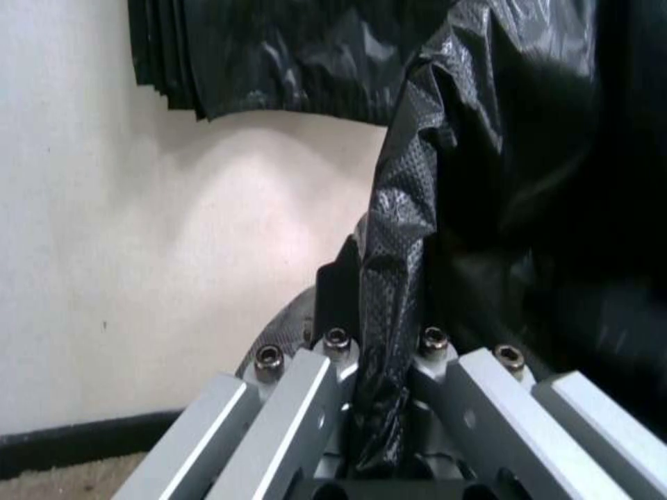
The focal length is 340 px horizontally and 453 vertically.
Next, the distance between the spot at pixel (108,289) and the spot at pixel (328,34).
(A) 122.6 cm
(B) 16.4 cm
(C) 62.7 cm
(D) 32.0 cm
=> D
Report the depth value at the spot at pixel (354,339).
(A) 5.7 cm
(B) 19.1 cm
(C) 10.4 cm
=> C
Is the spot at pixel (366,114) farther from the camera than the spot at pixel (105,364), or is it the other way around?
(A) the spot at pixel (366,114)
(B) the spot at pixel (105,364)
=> B
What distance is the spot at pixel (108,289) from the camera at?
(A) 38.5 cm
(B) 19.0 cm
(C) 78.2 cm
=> A
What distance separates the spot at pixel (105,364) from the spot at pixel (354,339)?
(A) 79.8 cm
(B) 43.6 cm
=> B
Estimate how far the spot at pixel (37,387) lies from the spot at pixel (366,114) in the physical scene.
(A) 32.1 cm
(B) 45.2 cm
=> B
